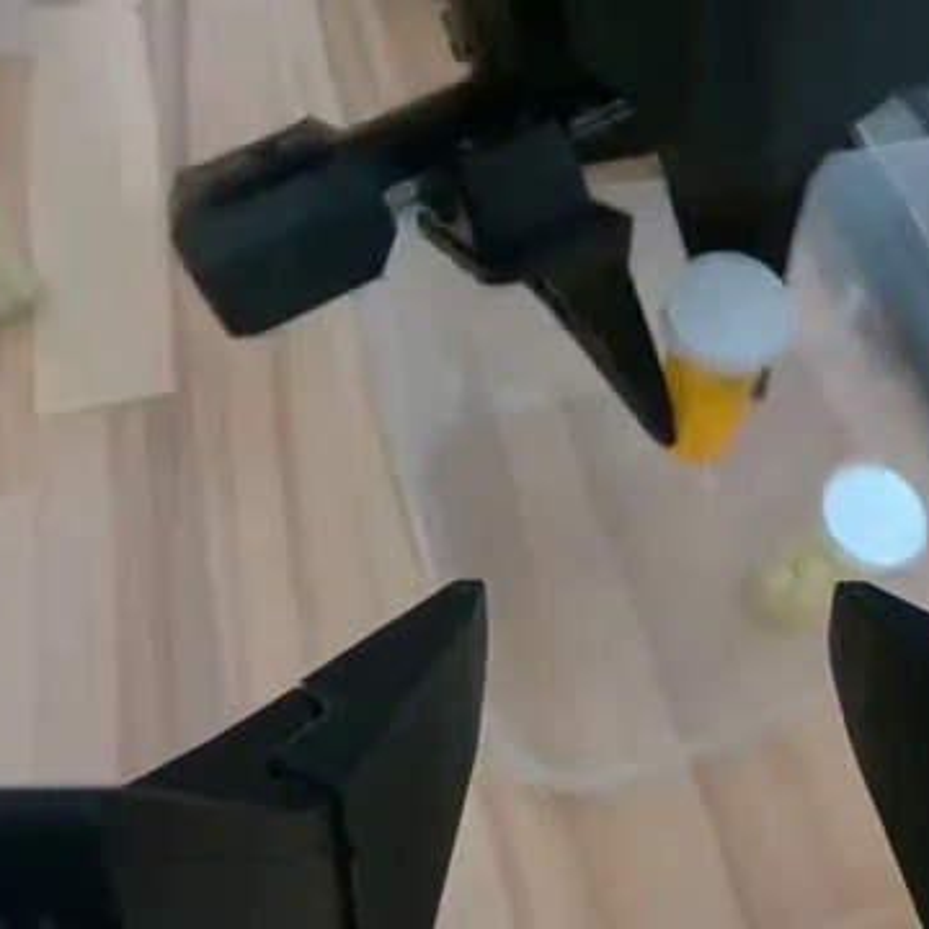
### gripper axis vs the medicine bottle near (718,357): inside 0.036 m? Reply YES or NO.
YES

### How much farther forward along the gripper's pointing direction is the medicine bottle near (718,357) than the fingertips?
7.8 cm

